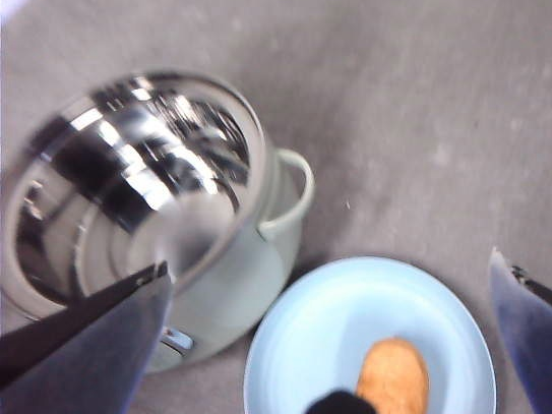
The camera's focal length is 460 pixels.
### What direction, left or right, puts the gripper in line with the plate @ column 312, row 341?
Left.

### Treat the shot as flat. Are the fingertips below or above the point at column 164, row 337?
Above.

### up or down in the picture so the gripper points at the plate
Down.

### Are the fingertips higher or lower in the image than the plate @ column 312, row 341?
Higher.

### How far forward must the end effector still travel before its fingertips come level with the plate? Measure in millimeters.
216mm.

